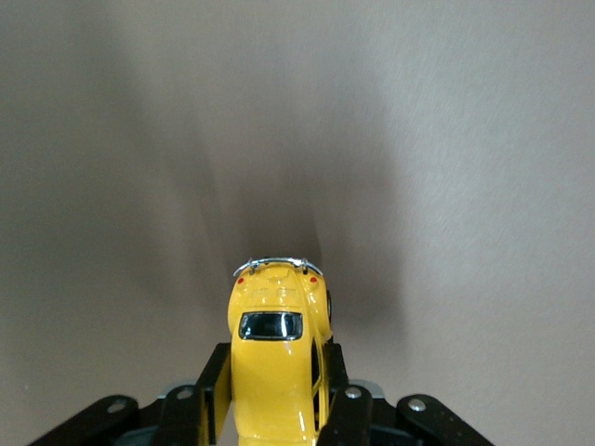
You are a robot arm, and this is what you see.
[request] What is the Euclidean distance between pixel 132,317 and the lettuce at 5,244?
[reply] lettuce not found
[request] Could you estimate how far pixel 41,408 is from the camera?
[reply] 22.9 centimetres
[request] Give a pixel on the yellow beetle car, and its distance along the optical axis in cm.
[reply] 274,357, 14.0 centimetres
